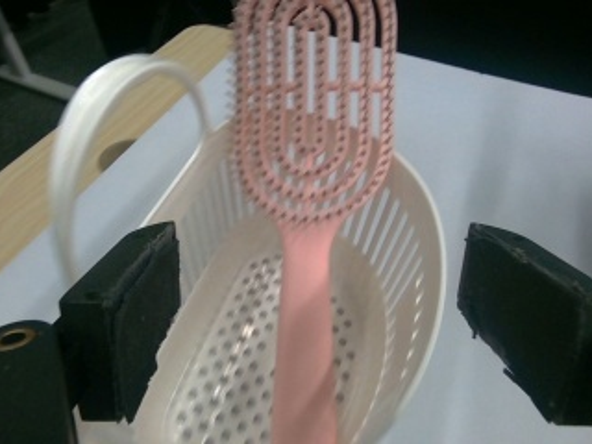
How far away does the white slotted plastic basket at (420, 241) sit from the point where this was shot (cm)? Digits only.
16.9

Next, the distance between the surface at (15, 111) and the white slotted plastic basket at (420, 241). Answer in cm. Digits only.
165.5

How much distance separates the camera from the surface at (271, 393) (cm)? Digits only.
20.9

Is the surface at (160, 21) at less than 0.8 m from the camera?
No

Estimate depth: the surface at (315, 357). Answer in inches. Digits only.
6.0

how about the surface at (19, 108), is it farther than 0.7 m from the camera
Yes

